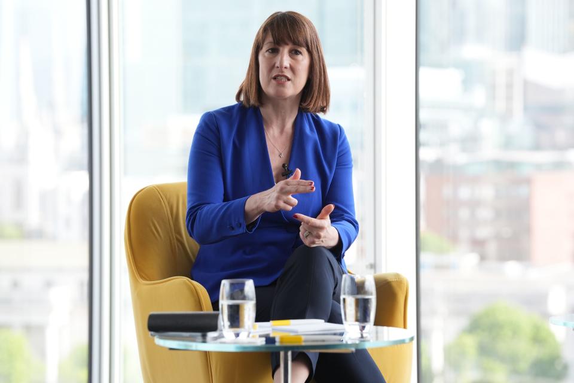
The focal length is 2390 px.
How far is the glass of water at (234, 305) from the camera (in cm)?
418.3
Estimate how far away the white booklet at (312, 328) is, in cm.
421.5
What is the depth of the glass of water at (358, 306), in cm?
423.2
